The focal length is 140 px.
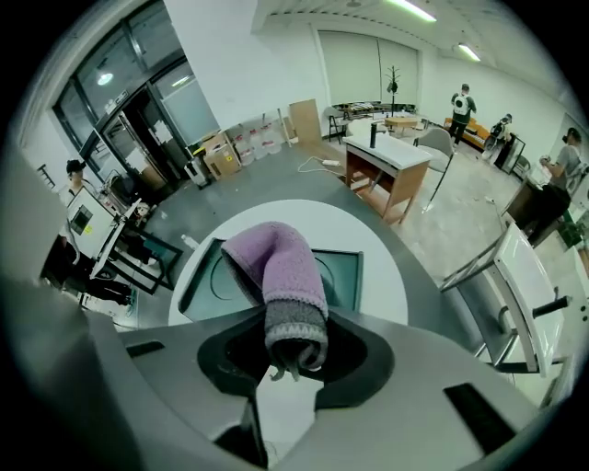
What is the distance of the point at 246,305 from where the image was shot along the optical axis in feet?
0.505

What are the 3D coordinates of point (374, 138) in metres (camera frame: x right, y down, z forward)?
(0.503, -0.666, 0.747)

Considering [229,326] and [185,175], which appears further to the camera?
[185,175]

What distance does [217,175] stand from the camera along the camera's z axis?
2.107 m

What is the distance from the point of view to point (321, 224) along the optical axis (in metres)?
0.289

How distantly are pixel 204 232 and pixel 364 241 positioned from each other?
171.5cm

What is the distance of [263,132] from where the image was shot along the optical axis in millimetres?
2008

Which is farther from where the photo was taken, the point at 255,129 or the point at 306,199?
the point at 255,129

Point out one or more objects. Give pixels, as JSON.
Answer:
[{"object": "cloth", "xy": [277, 267]}]

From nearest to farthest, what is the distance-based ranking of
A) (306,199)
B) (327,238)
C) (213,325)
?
(213,325), (327,238), (306,199)

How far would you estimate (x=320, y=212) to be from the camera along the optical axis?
30.9cm

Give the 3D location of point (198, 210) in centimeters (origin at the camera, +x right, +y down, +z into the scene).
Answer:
(-149.0, -41.4, 178.8)

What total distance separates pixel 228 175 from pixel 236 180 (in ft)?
1.306

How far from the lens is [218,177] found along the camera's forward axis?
214.3 cm

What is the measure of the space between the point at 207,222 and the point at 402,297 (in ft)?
6.268

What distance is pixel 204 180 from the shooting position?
6.813ft

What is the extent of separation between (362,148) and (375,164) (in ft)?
0.527

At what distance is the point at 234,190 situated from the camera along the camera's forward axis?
1.810 m
